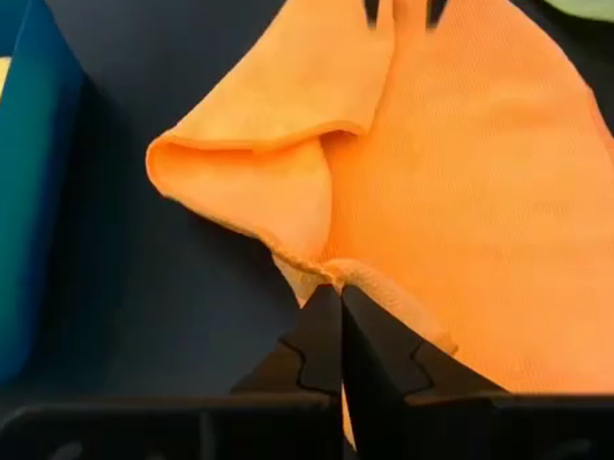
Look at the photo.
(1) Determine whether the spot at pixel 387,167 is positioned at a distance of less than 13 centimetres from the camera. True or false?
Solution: false
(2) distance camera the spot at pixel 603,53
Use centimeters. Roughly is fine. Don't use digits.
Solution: twenty-seven centimetres
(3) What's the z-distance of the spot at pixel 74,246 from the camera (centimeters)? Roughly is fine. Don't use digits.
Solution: twenty-seven centimetres
